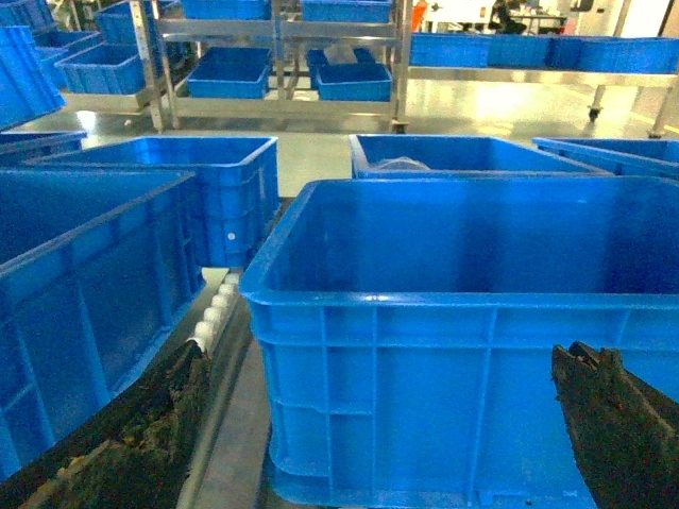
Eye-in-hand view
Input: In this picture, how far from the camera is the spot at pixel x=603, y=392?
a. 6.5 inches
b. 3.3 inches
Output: b
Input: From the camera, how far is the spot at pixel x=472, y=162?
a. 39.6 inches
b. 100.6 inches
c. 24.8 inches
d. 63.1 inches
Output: a
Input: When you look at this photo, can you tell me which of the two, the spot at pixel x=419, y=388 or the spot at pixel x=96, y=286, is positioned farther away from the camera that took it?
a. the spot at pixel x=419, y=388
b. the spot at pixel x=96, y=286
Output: b
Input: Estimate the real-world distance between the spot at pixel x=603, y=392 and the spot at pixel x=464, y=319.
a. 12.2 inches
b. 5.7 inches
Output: b
